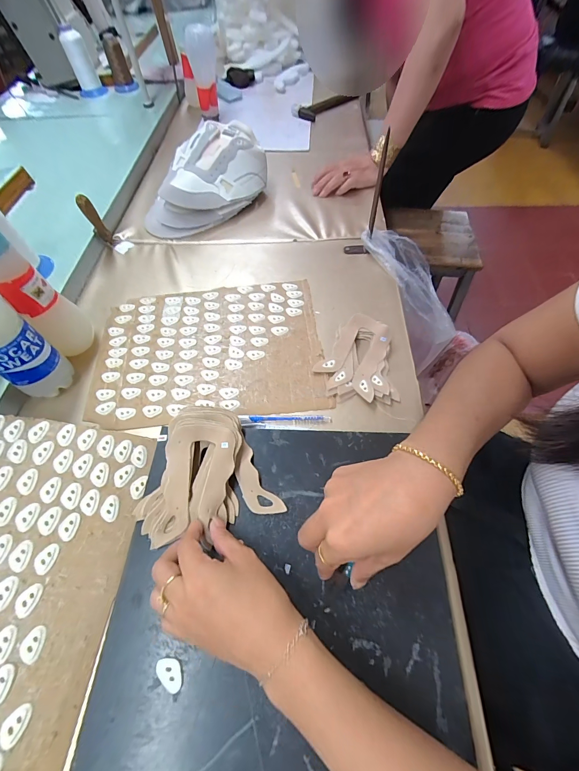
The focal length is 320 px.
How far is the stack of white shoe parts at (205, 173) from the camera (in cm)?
62.4
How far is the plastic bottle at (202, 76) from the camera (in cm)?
81.6
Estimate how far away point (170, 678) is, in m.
0.263
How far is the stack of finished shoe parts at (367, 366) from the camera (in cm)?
44.2
